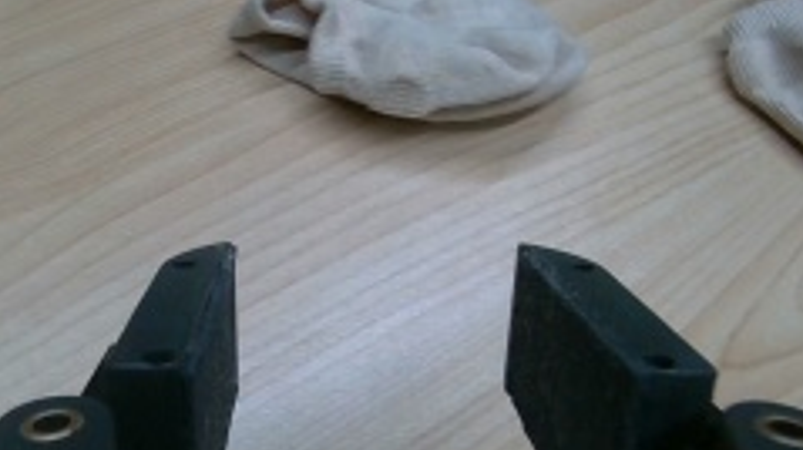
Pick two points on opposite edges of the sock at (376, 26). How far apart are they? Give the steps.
True span ≈ 9.6 cm
Opposite edges: (233, 26), (559, 26)
Span in the image = 559 - 233 = 326 px
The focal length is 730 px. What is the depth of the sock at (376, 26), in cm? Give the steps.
Distance = focal length * true span / span in the image = 730 * 9.6 / 326 = 21.5 cm
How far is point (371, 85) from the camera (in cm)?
20.0
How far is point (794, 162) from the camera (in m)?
0.217
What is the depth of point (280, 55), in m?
0.230
